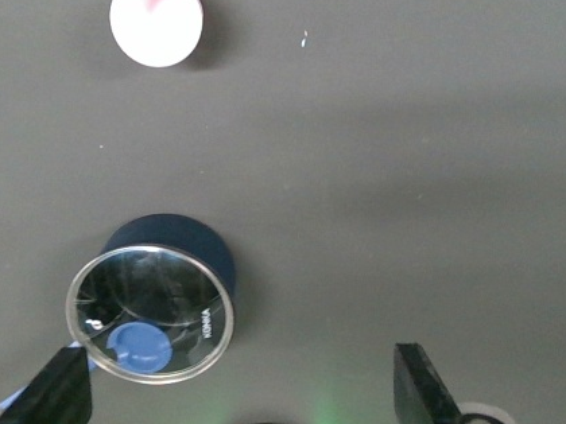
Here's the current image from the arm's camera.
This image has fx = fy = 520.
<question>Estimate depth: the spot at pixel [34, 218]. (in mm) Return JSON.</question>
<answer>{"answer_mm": 586}</answer>
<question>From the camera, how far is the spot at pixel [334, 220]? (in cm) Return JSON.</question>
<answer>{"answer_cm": 58.9}</answer>
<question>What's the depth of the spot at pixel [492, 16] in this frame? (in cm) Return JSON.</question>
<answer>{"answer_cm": 49.5}</answer>
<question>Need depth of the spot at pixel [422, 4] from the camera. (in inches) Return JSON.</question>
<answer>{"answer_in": 19.3}</answer>
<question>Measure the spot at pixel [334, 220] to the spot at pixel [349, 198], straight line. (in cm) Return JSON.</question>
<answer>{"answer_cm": 3.1}</answer>
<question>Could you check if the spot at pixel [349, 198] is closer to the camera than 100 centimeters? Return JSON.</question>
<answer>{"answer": true}</answer>
